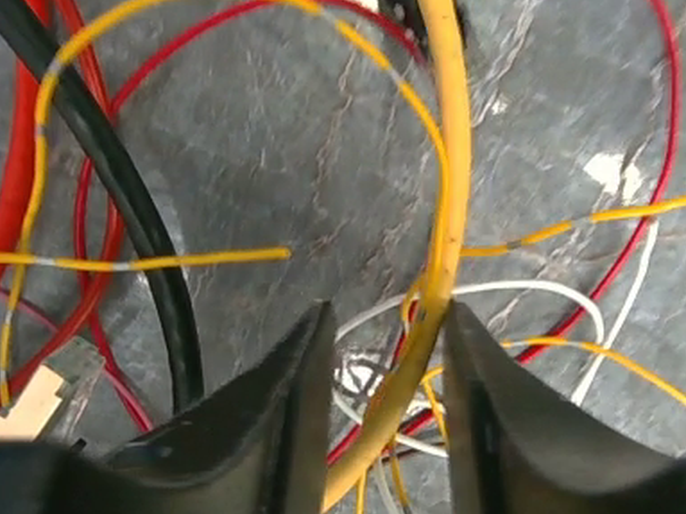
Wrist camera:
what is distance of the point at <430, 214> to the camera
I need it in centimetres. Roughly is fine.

Around 16 centimetres.

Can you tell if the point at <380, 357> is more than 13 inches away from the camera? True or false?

false

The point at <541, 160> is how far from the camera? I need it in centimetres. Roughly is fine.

That's 16 centimetres.

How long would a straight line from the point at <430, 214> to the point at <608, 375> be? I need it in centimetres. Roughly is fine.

Approximately 7 centimetres.

